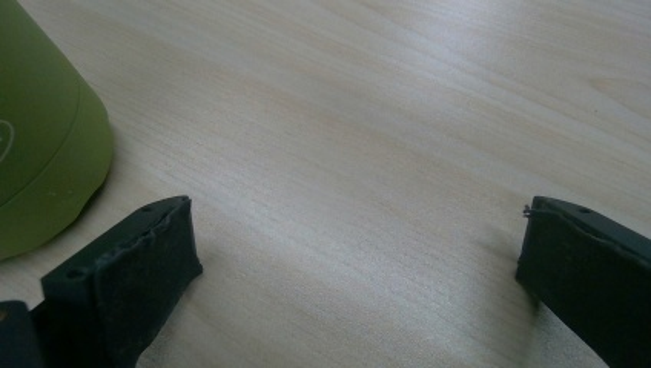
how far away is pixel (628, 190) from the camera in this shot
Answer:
That's 10.9 centimetres.
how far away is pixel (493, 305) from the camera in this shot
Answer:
That's 9.3 centimetres.
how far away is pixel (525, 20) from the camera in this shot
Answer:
That's 14.6 centimetres.
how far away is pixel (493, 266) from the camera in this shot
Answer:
That's 9.8 centimetres.
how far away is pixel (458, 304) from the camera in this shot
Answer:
That's 9.3 centimetres.
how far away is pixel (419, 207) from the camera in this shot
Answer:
That's 10.6 centimetres.
